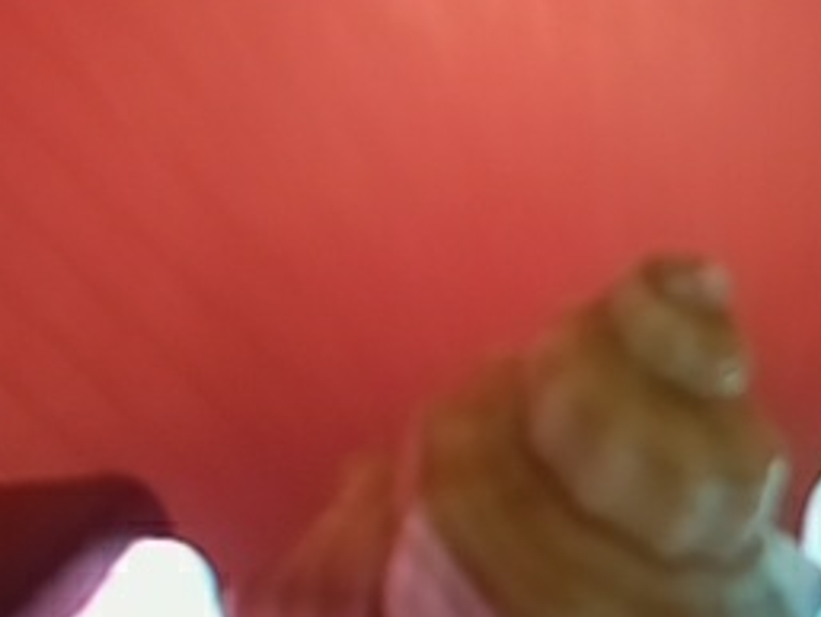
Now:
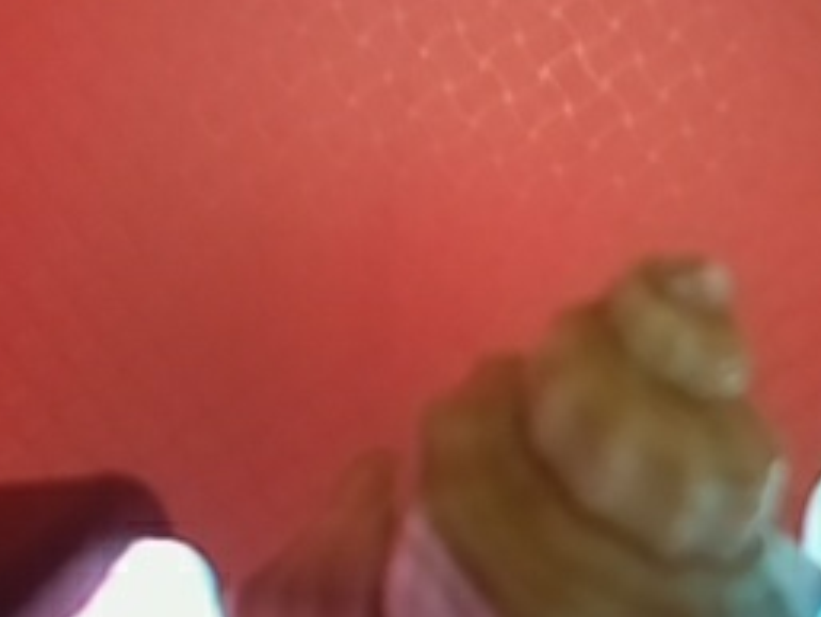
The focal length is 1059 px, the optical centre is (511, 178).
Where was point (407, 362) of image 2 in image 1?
[363, 17]
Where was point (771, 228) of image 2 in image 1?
out of view
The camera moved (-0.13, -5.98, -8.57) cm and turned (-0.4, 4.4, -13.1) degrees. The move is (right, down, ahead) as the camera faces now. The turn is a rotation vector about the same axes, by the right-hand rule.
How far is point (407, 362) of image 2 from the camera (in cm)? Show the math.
Match in image 1: (363, 17)
Lens distortion: small
Without the rotation = (363, 17) rotated by (0.4, -4.4, 13.1) degrees = (322, -32)
Disparity in y = -32 − 362 = -394 px
Pixels from centre = -32 − 178 = -210 px
Depth = (focal length × move down − pixels from centre × move ahead) / disparity = (1059 × (-5.98) − (-210) × (-8.57)) / (-394) = (-6332.82 − 1799.7) / (-394) = -8132.52 / (-394) = 20.6 cm
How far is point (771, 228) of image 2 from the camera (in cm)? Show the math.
Match in image 1: out of view, so can't triangulate
Depth by eye ≈ 21.1 cm
